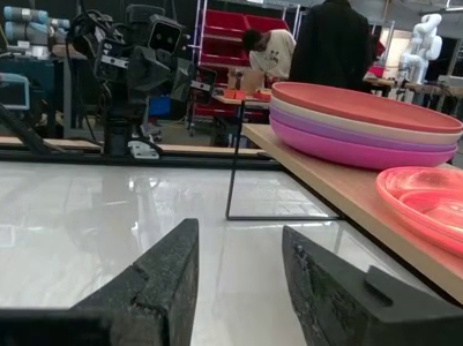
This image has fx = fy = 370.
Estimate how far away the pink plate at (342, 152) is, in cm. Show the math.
True size ≈ 15.3 cm
Opposite edges: (278, 136), (439, 164)
Size in the image = √((439 − 278)² + (164 − 136)²) = 163 px
Distance from the camera = focal length × true size / size in the image = 370 × 15.3 / 163 = 34.7 cm
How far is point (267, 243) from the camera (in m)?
0.500
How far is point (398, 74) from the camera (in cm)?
319.1
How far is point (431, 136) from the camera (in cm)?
32.4
